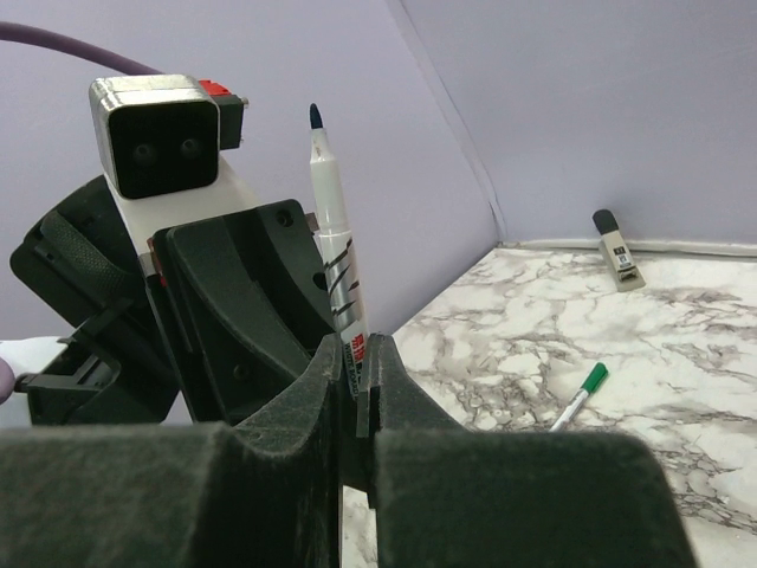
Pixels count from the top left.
Hey, is the hand aimed at the white pen at (x=337, y=249) to within about 4cm?
yes
how far from the green-capped pen at (x=597, y=375) are the gripper tips right now
Use centimeters. Number only.
42.4
How far forward, along the gripper's axis, is the white pen at (x=337, y=249) from the tips of the jaws (centimeters)? Number only.
1.6
